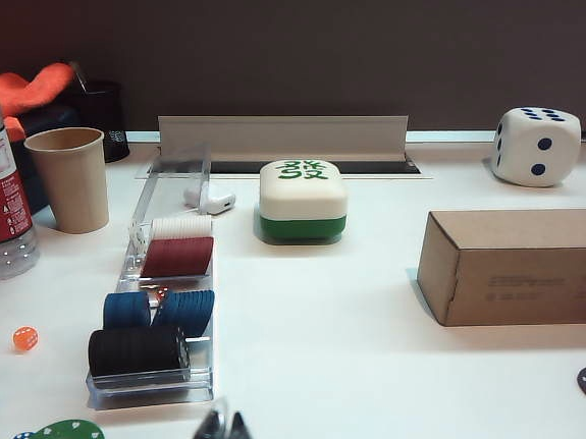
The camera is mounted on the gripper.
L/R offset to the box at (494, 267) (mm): 167 right
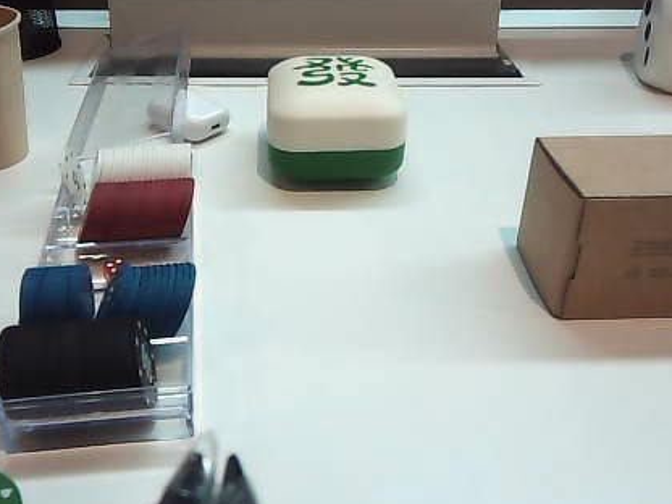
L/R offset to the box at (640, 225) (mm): 167 right
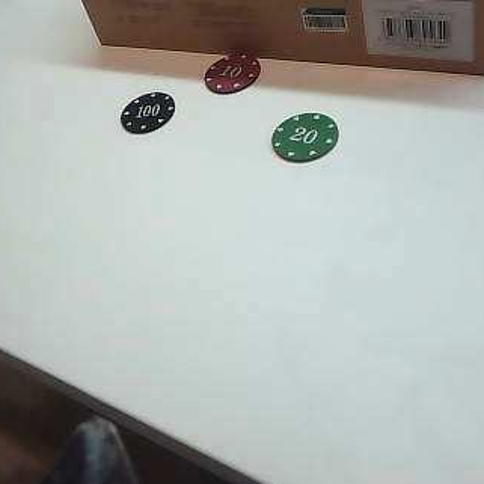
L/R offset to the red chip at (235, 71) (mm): 53 right
